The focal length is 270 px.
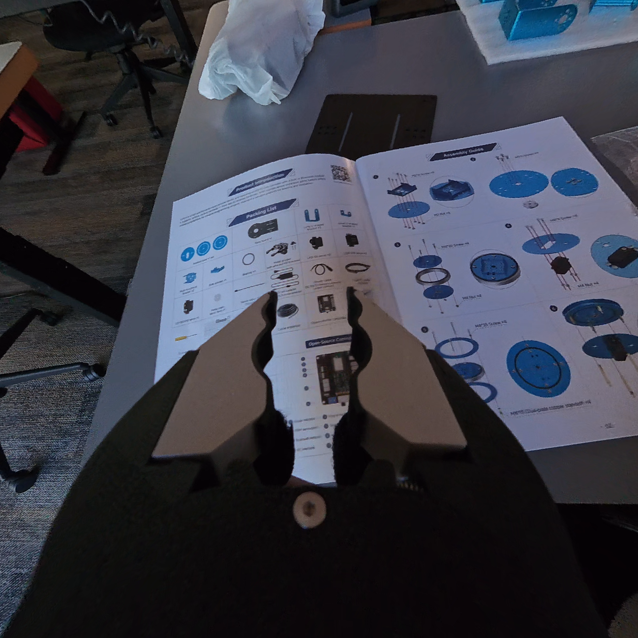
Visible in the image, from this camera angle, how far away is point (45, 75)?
2.108 metres

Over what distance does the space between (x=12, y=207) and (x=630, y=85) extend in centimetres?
243.1

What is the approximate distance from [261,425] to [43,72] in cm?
355.9

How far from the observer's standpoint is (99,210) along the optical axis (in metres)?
1.437

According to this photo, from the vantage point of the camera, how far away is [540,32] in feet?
1.070

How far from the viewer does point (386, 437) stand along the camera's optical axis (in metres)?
0.067

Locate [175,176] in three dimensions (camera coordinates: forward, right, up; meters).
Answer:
(0.320, -0.169, 0.166)

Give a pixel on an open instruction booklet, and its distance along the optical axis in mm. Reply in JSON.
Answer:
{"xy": [396, 275], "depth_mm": 231}

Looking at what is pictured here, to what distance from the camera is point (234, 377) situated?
82 millimetres

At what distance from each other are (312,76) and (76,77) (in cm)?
286.7

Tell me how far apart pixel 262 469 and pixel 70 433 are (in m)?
1.256

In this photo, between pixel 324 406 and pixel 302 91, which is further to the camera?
pixel 302 91

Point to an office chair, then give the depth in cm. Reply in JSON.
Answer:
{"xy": [105, 37], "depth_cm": 130.7}

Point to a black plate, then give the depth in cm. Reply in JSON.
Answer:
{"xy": [372, 124], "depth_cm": 31.3}

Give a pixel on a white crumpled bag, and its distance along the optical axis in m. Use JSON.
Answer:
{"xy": [264, 52], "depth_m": 0.310}

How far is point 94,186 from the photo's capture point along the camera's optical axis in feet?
4.987

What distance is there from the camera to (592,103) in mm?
283

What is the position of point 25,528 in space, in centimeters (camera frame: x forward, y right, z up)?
(89.9, -97.8, -69.6)

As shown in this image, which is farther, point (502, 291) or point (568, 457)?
point (502, 291)

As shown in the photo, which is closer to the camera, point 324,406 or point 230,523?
point 230,523

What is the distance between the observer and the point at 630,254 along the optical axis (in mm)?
216
